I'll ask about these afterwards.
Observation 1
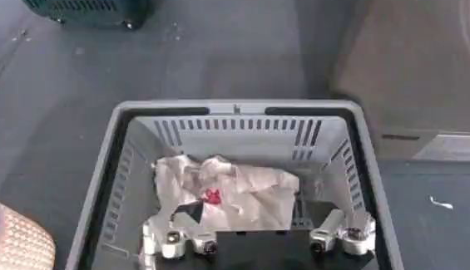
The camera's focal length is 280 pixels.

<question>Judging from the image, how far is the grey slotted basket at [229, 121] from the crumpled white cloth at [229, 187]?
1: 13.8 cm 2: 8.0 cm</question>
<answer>1</answer>
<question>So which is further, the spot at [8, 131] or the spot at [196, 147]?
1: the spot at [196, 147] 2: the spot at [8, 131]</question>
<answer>2</answer>
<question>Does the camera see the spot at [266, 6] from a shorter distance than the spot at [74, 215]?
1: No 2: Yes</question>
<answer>1</answer>
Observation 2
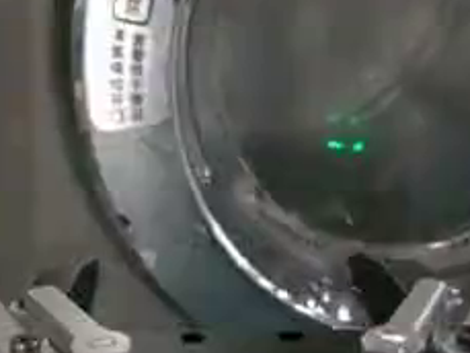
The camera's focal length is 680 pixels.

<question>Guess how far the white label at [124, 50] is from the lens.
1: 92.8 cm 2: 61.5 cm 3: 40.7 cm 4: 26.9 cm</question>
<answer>3</answer>
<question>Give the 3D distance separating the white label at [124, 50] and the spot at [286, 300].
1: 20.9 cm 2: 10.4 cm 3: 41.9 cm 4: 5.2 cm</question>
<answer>1</answer>
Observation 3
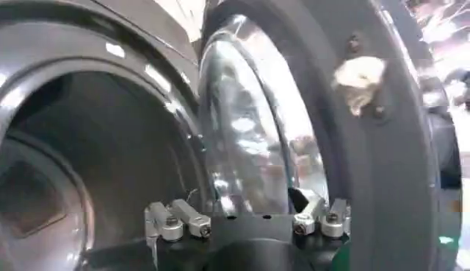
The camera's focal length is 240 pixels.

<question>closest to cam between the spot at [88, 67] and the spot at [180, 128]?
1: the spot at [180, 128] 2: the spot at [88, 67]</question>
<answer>2</answer>
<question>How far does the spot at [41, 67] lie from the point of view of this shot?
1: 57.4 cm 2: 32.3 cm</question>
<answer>2</answer>
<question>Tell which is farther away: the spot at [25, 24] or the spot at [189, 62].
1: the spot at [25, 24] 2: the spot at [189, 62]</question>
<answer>2</answer>
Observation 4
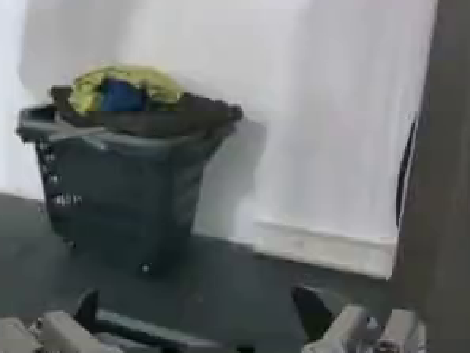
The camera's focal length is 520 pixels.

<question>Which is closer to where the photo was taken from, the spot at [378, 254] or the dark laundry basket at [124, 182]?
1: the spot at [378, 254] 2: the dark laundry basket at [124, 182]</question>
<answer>2</answer>
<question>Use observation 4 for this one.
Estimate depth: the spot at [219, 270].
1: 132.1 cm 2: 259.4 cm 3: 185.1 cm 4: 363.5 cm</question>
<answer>1</answer>
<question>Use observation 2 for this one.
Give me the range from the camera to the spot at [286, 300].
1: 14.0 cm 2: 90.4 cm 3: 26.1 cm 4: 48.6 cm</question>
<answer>4</answer>
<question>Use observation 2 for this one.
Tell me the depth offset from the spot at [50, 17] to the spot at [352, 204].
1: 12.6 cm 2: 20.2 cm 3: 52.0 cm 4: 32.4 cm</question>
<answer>1</answer>
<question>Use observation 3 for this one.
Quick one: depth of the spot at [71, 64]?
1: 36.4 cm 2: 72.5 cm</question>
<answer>1</answer>
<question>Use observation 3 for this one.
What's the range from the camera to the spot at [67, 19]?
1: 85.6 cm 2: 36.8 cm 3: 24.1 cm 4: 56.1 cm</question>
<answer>2</answer>
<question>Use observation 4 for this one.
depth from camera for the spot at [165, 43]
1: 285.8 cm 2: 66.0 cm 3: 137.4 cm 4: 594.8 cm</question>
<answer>3</answer>
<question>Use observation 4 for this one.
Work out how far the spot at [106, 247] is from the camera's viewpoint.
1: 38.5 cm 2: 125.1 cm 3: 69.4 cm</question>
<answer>2</answer>
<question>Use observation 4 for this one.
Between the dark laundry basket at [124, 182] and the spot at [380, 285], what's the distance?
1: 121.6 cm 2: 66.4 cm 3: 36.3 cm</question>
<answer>2</answer>
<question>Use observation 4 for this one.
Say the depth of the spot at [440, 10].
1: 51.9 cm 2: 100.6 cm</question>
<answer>1</answer>
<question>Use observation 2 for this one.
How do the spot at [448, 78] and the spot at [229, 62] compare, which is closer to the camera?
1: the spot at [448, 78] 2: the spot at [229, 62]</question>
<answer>2</answer>
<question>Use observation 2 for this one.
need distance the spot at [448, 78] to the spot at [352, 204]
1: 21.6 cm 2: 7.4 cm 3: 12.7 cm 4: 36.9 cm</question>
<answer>3</answer>
